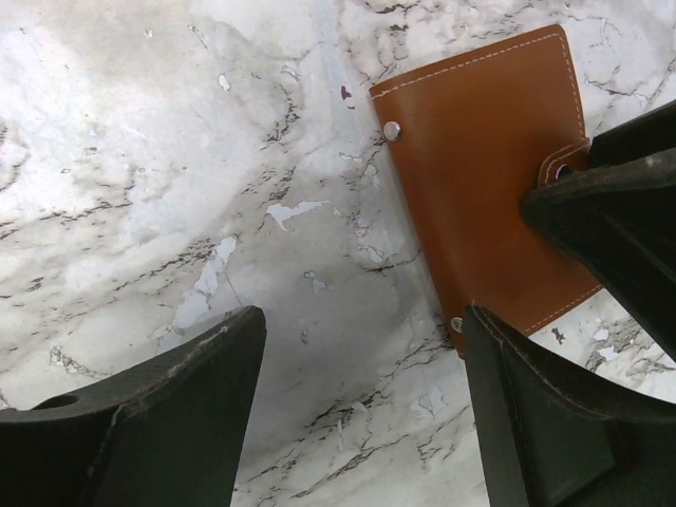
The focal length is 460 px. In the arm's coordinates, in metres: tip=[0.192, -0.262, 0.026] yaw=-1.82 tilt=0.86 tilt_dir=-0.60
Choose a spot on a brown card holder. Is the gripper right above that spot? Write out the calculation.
Brown card holder: pixel (483, 108)
Where the gripper would land: (348, 307)
Offset right in the image ≈ 0.046 m
Offset up in the image ≈ 0.071 m
Image right, in the arm's axes = (cos(yaw), sin(yaw)) = (cos(-1.82), sin(-1.82)) = (-0.247, -0.969)
Image up, in the arm's axes = (-sin(yaw), cos(yaw)) = (0.969, -0.247)
Move = offset right × image right + offset up × image up = 0.046 × (-0.247, -0.969) + 0.071 × (0.969, -0.247) = (0.057, -0.062) m
Target = tip + move = (0.192, -0.262) + (0.057, -0.062) = (0.249, -0.324) m
Distance to move = √(0.057² + (-0.062)²) = 0.084 m
Lined up (within 0.02 m)? 0.084 ≥ 0.02, so no
